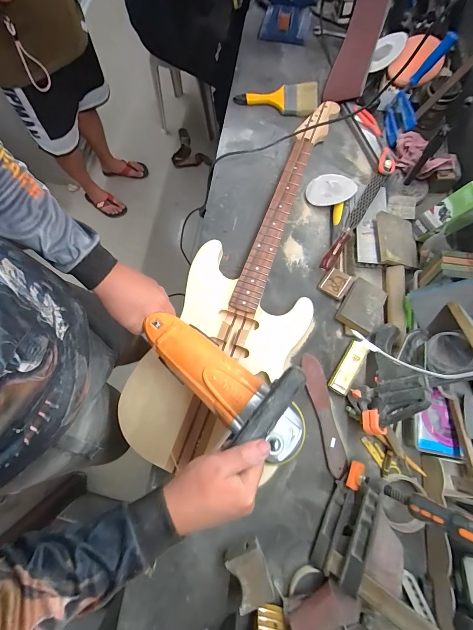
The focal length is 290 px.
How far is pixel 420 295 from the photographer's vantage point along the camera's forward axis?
52.7cm

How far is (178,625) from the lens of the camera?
474mm

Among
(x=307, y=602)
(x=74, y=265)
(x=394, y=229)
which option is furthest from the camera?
(x=394, y=229)

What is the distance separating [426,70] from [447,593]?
3.461 ft

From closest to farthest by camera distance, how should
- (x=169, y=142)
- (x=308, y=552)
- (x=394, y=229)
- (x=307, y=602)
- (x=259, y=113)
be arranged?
(x=307, y=602)
(x=308, y=552)
(x=394, y=229)
(x=259, y=113)
(x=169, y=142)

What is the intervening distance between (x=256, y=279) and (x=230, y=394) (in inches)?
10.70

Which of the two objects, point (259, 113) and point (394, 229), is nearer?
point (394, 229)

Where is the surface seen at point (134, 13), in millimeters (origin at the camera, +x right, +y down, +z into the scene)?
(-427, -1258, 1219)

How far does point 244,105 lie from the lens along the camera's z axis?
82.2 centimetres

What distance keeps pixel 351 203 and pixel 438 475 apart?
0.570 metres

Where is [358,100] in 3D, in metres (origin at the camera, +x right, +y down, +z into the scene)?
(0.331, -0.584, 0.796)

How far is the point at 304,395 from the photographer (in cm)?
57.6

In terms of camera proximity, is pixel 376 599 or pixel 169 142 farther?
pixel 169 142

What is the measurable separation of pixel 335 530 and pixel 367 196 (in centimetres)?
68.7

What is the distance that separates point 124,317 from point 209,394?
0.177m

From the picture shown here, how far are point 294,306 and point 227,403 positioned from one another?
0.876 ft

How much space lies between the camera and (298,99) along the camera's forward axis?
31.34 inches

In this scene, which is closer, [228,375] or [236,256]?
[228,375]

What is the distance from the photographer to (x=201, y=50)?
1239 millimetres

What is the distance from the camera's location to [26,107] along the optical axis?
101.2 centimetres

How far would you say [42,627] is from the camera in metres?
0.264

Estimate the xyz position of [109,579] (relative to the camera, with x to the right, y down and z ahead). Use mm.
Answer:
(-123, 256, 283)

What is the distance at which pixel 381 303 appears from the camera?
0.608m
